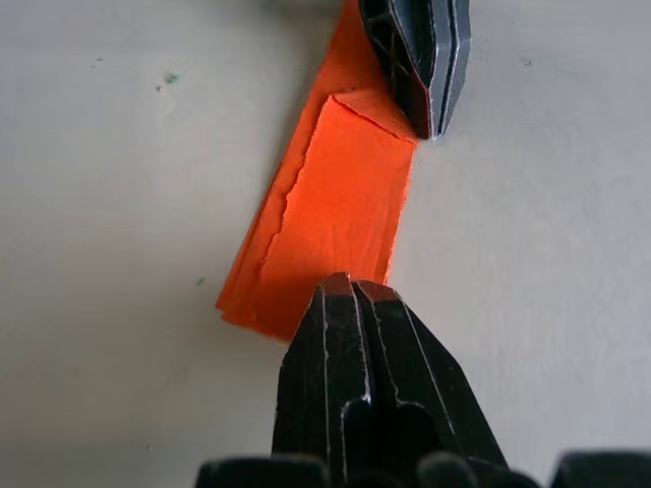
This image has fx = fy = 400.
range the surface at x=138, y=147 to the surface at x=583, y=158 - 15.2 centimetres
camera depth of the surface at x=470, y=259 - 12.1 centimetres
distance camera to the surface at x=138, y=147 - 12.2 centimetres
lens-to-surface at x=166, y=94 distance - 13.1 centimetres
